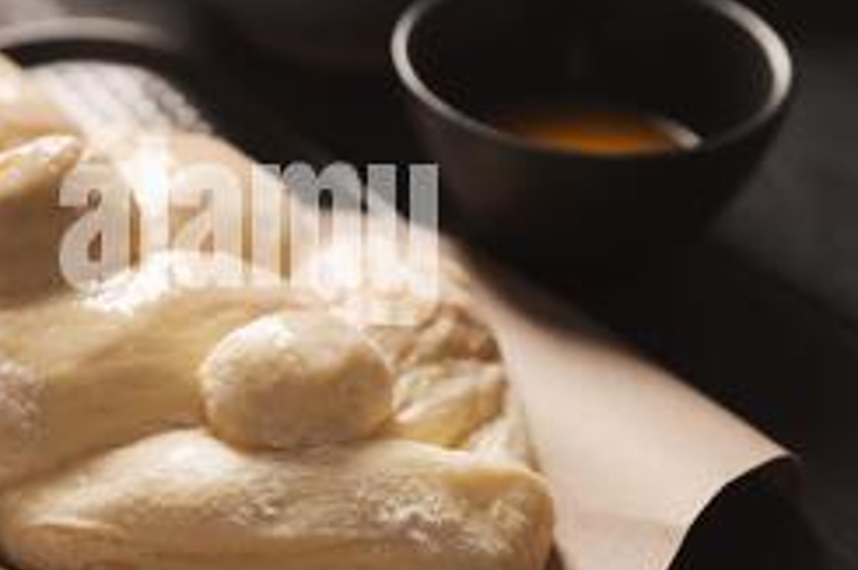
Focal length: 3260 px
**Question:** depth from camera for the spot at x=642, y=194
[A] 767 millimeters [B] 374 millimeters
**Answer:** [A] 767 millimeters

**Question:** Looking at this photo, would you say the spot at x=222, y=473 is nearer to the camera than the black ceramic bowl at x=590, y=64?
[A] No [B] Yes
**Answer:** [B] Yes

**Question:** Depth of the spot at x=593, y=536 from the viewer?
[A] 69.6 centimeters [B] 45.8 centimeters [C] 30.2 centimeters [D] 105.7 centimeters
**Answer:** [A] 69.6 centimeters

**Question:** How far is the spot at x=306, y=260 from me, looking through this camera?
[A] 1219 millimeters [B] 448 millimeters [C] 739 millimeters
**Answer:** [C] 739 millimeters

